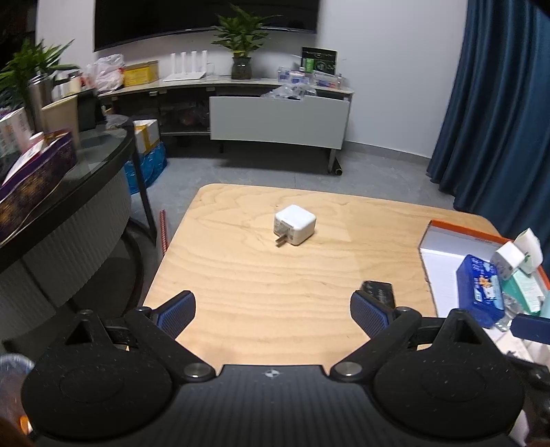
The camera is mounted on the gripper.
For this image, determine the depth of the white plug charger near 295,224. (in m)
0.290 meters

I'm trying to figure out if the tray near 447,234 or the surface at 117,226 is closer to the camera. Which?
the tray near 447,234

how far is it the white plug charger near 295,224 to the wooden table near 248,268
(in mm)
73 millimeters

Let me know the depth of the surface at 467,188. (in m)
1.070 meters

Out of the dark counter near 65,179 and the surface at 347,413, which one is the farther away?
the dark counter near 65,179

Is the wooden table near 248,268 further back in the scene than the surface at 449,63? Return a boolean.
false

